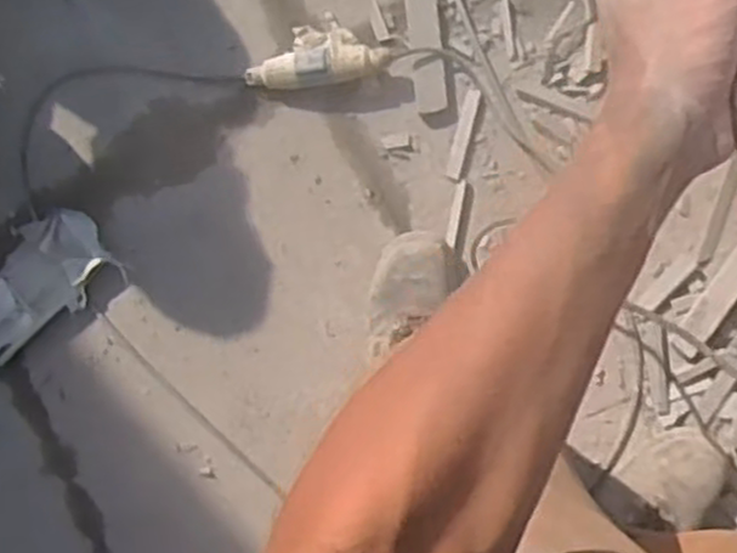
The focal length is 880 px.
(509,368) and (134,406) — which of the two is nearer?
(509,368)

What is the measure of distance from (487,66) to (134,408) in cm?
66.2

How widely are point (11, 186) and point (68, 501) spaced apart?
442 millimetres

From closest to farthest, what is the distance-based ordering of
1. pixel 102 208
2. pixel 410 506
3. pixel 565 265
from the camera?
pixel 410 506 → pixel 565 265 → pixel 102 208

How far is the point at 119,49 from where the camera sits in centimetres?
113.4

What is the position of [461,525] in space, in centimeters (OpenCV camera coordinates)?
(3.4, 9.2, 33.6)

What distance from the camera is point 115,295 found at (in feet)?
3.800

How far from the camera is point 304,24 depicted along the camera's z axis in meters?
1.144

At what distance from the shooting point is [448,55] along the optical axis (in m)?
1.145

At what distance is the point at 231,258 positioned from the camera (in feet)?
3.860

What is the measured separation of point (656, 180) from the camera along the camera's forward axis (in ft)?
1.207

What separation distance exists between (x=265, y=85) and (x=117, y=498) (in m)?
0.603

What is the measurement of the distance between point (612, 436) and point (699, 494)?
0.120m

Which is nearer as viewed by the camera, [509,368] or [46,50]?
[509,368]

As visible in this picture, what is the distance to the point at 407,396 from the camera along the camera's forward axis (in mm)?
332

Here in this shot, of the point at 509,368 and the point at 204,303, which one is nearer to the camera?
the point at 509,368

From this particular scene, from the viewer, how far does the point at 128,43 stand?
1.134 metres

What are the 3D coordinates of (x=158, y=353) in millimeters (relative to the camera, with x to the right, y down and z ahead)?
(-286, 103, 1173)

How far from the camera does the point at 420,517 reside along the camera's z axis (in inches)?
12.76

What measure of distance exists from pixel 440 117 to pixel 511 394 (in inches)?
33.58

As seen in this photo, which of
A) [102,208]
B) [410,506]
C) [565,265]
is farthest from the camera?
[102,208]

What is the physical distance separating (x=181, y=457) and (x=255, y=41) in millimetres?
576

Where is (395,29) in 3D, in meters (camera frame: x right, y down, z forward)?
(0.033, -0.322, 1.142)
